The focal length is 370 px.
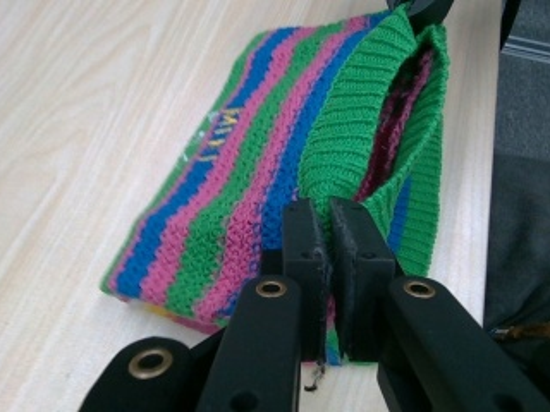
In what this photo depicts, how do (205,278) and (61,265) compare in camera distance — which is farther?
(61,265)

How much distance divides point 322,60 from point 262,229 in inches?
3.33

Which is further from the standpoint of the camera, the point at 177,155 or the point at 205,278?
the point at 177,155

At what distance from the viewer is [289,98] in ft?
0.533

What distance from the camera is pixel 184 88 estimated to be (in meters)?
0.235

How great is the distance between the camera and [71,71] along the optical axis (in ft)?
0.801

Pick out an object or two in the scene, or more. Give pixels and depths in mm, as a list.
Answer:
- hat [268,155]: 153 mm

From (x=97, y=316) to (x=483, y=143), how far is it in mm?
223

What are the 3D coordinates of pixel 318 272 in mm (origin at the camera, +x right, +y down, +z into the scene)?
(9, 13, 75)

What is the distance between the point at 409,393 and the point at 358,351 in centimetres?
1.5

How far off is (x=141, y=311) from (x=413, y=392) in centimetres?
14.1

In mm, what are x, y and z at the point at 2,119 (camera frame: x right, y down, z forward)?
(-164, -52, 228)

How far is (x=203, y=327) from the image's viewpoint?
0.541ft

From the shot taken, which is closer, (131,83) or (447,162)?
(447,162)

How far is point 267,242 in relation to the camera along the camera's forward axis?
12.5 centimetres

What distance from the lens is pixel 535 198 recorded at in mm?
312

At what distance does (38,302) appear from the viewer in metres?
0.177

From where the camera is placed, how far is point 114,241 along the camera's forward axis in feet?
0.623
